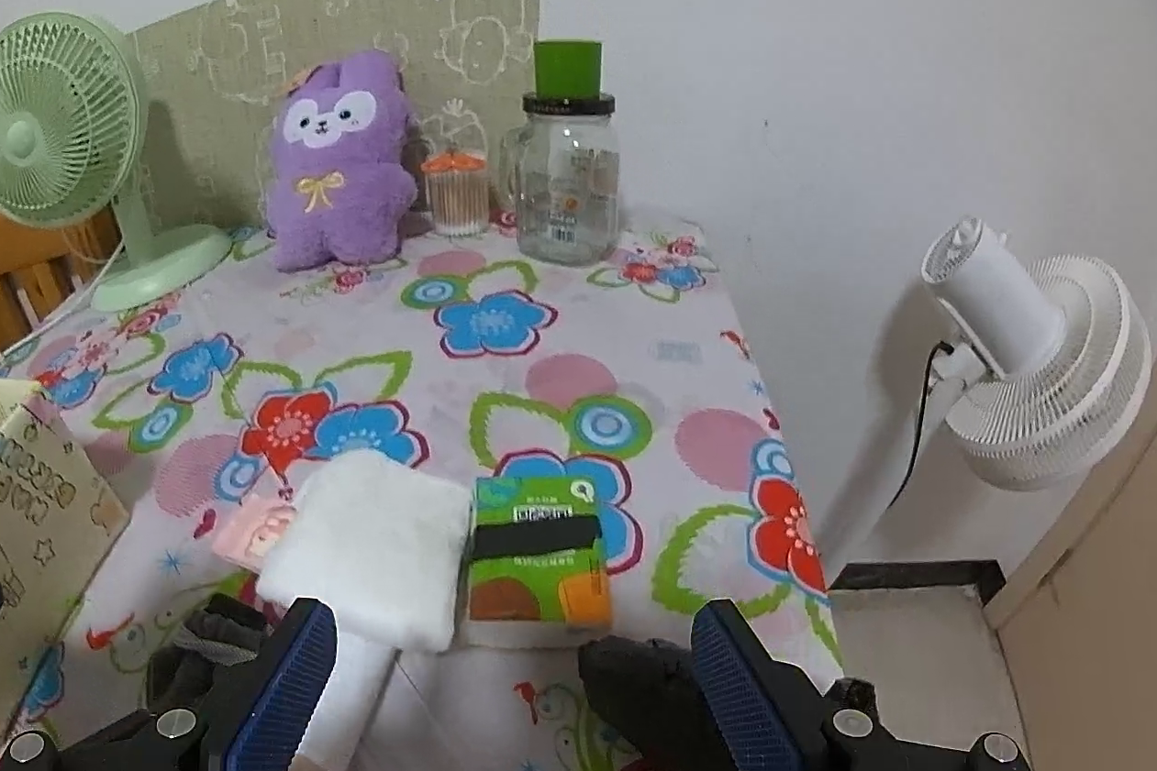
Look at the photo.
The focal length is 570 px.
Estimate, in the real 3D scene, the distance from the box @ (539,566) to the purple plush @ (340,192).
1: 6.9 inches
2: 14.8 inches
2: 14.8 inches

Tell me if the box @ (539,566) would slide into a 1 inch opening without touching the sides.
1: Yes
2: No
2: No

